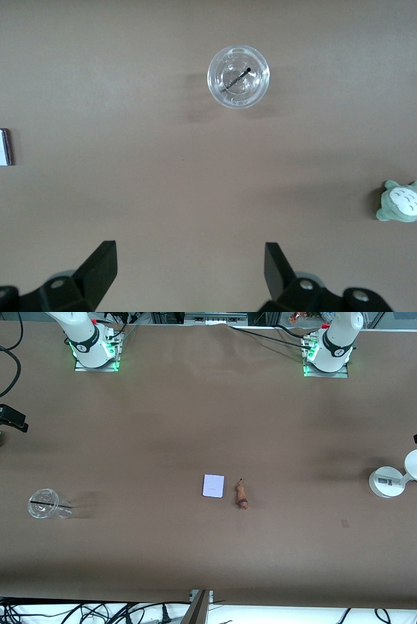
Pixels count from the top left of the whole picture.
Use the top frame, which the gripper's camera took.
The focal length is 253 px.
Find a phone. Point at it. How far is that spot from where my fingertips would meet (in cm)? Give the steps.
Where the fingertips would meet: at (193, 248), depth ≈ 16.4 cm
Phone: at (5, 147), depth ≈ 56.6 cm
Ahead = object depth - fingertip depth = 56.6 - 16.4 = 40.2 cm
Right of the fingertips ≈ -45.3 cm
Down from the fingertips ≈ -8.2 cm
Straight-line distance = sqrt(ahead^2 + right^2 + down^2) = sqrt(40.2^2 + (-45.3)^2 + (-8.2)^2) = 61.1 cm
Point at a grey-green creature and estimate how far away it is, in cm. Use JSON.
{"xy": [399, 201], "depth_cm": 51.2}
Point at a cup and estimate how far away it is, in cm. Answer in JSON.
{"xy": [238, 76], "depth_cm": 40.1}
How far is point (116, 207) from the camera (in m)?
0.60
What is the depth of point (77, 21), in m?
0.52
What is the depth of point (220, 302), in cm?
64.4
